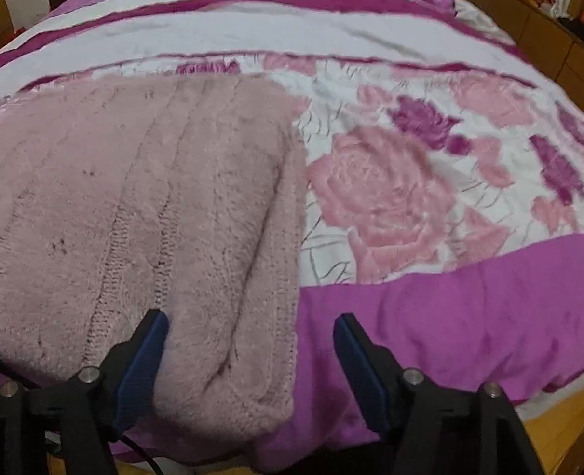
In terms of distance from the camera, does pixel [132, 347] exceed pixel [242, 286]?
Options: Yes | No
No
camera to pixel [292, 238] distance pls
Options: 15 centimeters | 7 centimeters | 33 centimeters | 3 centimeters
15 centimeters
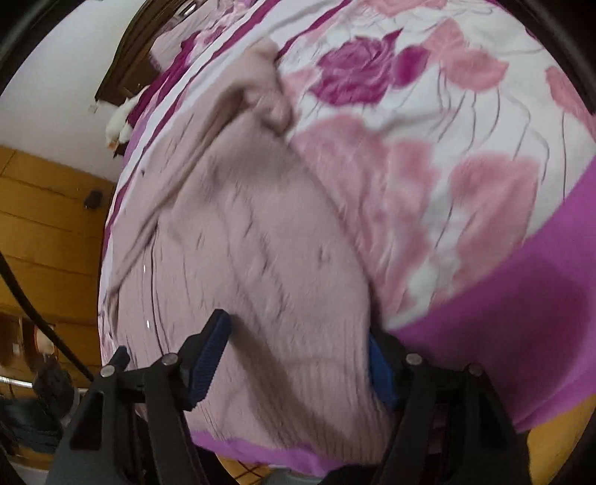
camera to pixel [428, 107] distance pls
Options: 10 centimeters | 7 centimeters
7 centimeters
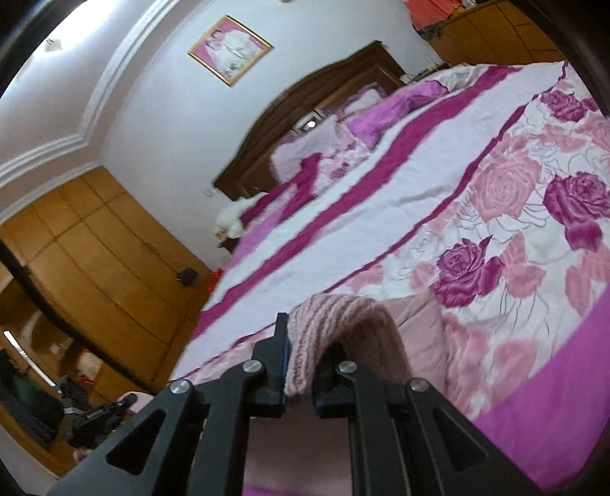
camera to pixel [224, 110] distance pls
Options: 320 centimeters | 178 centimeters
178 centimeters
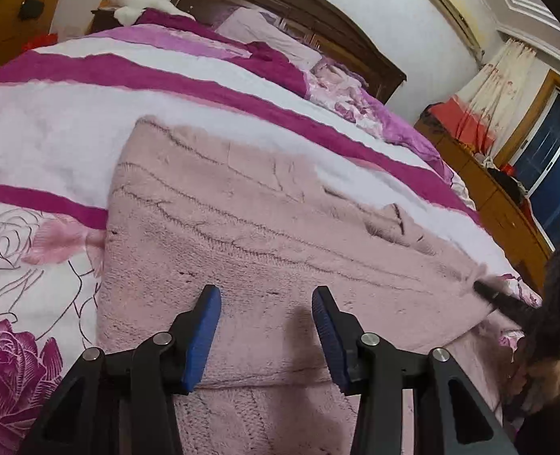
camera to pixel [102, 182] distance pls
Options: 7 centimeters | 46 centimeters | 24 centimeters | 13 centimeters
13 centimeters
